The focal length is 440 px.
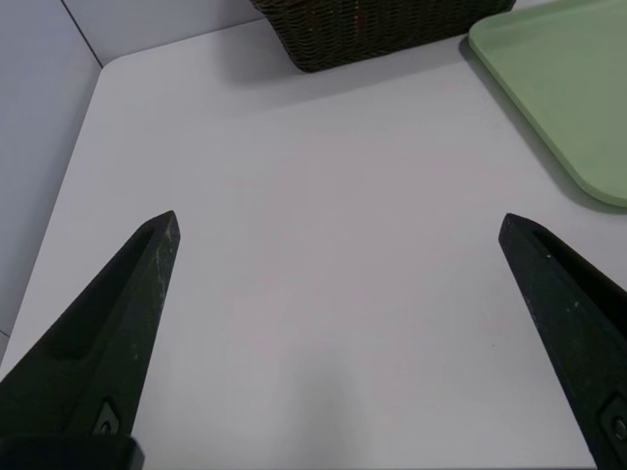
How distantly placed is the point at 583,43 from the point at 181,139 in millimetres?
399

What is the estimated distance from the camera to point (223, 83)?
49.4 centimetres

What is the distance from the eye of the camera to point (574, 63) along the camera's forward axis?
1.295 feet

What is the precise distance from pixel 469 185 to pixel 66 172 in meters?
0.41

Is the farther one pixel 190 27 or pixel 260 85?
pixel 190 27

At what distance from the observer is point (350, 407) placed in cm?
24.5

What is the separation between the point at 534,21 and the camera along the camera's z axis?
448 mm

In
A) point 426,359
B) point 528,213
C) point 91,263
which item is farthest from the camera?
point 91,263

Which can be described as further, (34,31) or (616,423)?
(34,31)

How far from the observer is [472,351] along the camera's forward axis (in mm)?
252

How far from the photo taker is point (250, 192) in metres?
0.37

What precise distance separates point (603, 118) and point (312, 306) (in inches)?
10.82

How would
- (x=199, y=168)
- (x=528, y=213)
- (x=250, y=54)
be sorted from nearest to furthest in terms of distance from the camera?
(x=528, y=213) → (x=199, y=168) → (x=250, y=54)

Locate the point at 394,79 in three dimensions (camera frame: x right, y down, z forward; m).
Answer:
(0.081, -0.155, 0.434)

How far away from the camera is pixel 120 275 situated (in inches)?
3.63

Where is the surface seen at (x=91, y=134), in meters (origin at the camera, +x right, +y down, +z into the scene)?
(-0.247, -0.112, 0.479)

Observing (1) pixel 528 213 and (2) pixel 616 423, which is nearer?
(2) pixel 616 423

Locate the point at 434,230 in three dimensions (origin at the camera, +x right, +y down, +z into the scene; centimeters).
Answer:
(8.6, -0.3, 31.1)

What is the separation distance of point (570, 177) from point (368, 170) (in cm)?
14.9

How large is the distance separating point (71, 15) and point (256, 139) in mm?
329

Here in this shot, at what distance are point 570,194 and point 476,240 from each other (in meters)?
0.08

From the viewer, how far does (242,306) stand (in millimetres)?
301

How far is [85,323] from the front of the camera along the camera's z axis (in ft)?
0.26
